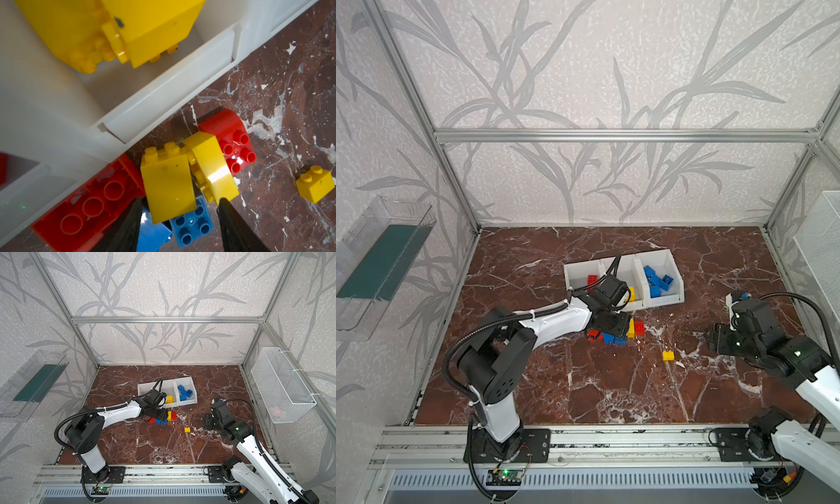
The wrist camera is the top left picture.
Tell me if the narrow yellow brick at column 212, row 170 is farther away than point column 213, row 96. nope
How much distance separates the camera from the broad yellow brick at column 167, row 185? 9.7 cm
Depth reading at point column 293, row 78? 14.1 cm
From this vantage point, how far off is point column 82, row 69? 9.8 cm
For the log: distance between the broad yellow brick at column 167, row 185 and the narrow yellow brick at column 212, row 170? 3.4 cm
Give the 3D distance separating point column 102, row 52 and point column 231, row 18. 8.1 cm
How far away does point column 63, row 178 sit from the point where this was shot? 8.1 cm
